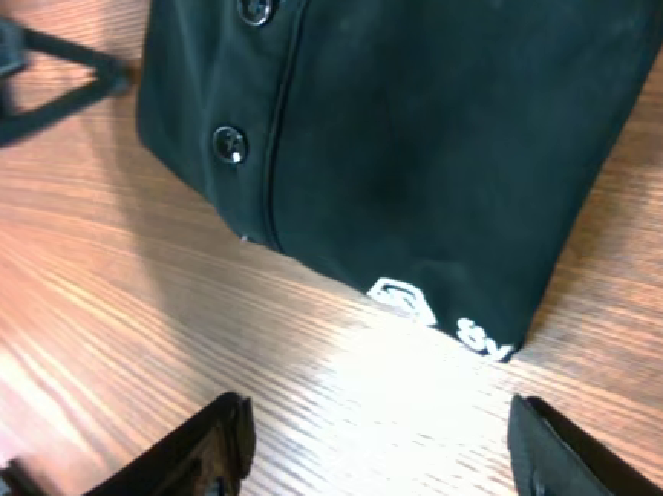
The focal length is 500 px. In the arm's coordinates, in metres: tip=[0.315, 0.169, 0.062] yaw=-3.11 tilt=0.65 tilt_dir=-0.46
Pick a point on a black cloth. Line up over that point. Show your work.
Black cloth: pixel (424, 94)
Spot straight below the gripper: (492, 336)
Gap right in the picture ≈ -0.016 m
Gap up in the picture ≈ 0.067 m
Picture right, in the arm's axes = (cos(yaw), sin(yaw)) = (cos(-3.11), sin(-3.11)) = (-1.000, -0.032)
Picture up, in the arm's axes = (-sin(yaw), cos(yaw)) = (0.032, -1.000)
Move = gap right × picture right + gap up × picture up = -0.016 × (-1.000, -0.032) + 0.067 × (0.032, -1.000) = (0.018, -0.066) m
Target = tip + move = (0.315, 0.169) + (0.018, -0.066) = (0.333, 0.103) m
Length of the move = √(0.018² + (-0.066)²) = 0.068 m
Lined up before moving (within 0.02 m)? 0.068 ≥ 0.02, so no
